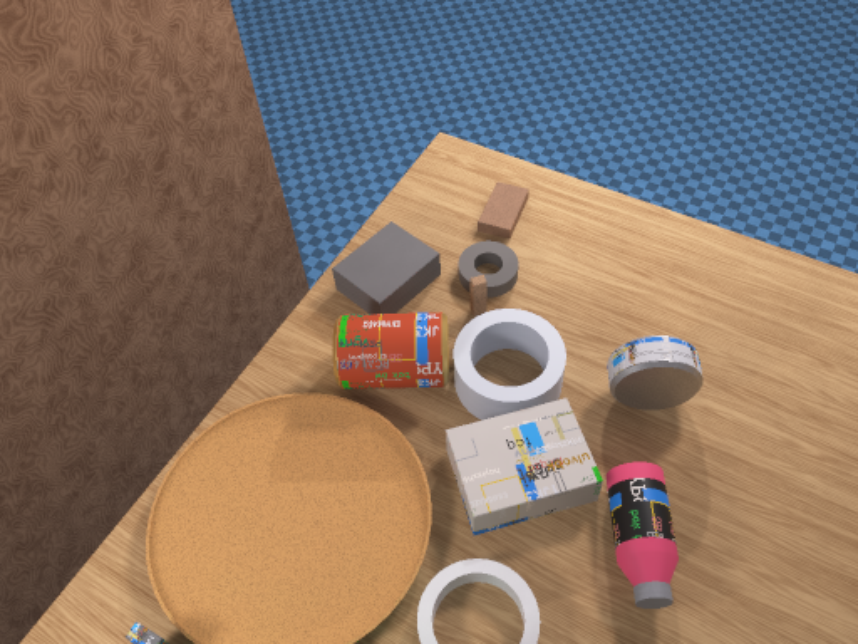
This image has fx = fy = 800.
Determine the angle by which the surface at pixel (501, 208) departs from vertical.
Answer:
90 degrees
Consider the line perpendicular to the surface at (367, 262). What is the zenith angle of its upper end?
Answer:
0 degrees
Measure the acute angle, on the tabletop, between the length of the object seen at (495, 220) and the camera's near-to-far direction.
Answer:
26 degrees
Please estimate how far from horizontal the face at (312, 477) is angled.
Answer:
0 degrees
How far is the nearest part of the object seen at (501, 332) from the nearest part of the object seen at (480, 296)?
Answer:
3 centimetres
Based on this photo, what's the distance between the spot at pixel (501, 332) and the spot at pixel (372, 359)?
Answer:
14 centimetres
